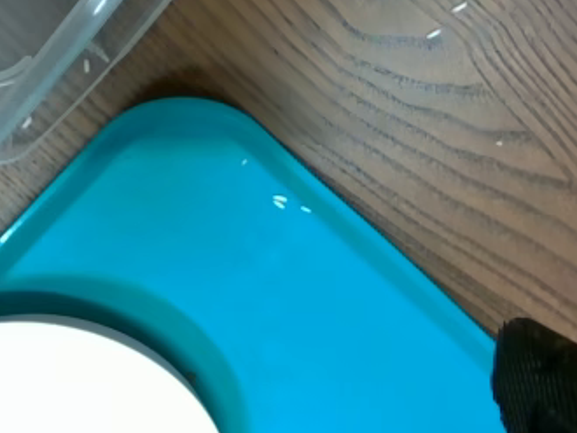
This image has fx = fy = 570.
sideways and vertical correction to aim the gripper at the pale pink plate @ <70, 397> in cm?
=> Left by 7.7 cm and down by 16.5 cm.
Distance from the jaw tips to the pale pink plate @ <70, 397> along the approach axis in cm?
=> Around 12.3 cm.
